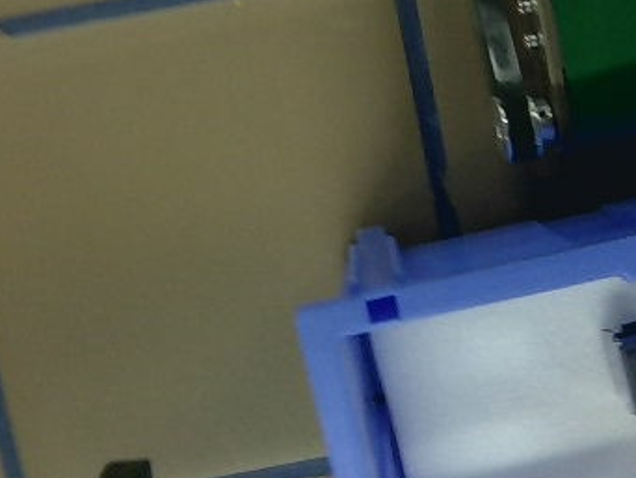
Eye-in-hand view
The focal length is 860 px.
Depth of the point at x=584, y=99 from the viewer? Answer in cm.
I'd estimate 33.6 centimeters.

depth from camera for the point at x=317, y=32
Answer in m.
Maybe 0.408 meters.

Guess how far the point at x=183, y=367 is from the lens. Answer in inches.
17.3 inches from the camera.

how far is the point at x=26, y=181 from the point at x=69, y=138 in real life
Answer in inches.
That's roughly 1.2 inches.

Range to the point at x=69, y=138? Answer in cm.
42.2 centimeters or so.

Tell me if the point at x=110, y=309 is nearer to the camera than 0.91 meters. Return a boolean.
True

